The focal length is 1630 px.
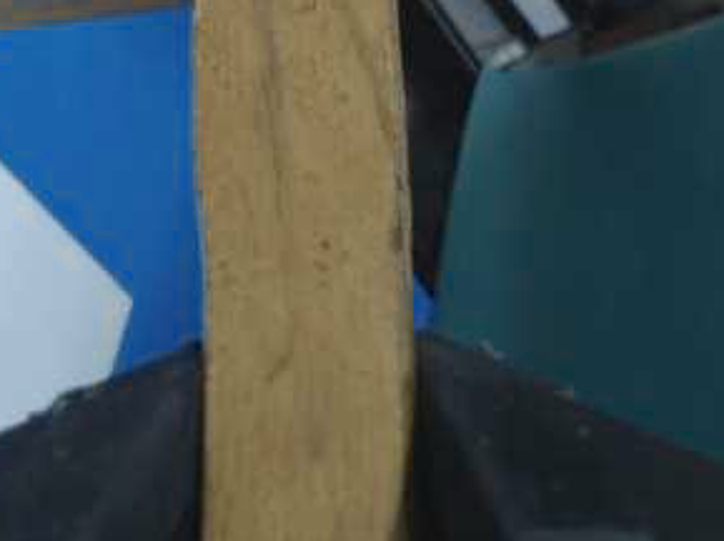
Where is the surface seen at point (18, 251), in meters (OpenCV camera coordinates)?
(-0.102, -0.006, 0.482)

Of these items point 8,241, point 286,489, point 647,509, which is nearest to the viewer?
point 647,509

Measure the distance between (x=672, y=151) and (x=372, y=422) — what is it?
499mm

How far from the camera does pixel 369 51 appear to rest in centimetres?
14.4

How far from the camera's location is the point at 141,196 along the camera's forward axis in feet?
1.803

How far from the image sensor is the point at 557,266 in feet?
1.992

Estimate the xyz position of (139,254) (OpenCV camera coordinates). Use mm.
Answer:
(-74, -5, 536)

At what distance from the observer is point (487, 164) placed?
0.660 metres

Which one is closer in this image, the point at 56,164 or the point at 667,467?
the point at 667,467

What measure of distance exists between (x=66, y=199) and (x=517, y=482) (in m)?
0.429

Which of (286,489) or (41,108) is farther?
(41,108)

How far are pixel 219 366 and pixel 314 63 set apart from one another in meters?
0.029

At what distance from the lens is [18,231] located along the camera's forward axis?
19.11 inches

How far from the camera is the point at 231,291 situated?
0.452 feet

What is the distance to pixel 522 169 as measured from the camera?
649 millimetres

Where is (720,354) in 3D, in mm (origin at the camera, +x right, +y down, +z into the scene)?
(118, 28, 538)

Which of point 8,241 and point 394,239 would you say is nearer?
point 394,239

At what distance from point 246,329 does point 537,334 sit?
0.459 metres

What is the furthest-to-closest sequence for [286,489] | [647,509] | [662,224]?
[662,224] > [286,489] > [647,509]

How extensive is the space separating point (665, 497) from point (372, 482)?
0.040 meters

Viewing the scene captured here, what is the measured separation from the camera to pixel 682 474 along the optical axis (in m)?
0.099

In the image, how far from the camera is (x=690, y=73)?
2.099 ft

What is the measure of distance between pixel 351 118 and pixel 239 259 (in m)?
0.016
